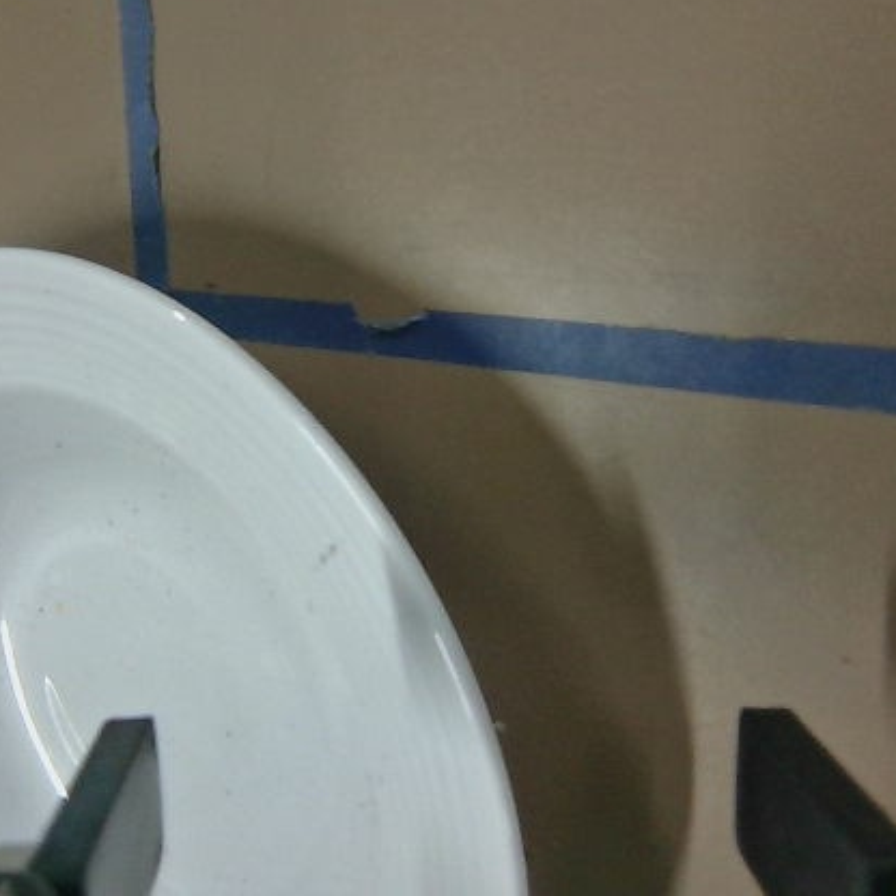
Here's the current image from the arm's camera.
- How far are the fingers' ends from the white round plate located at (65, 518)?
1) 10.0 inches 2) 2.4 inches 3) 4.9 inches 4) 1.2 inches
- 3) 4.9 inches
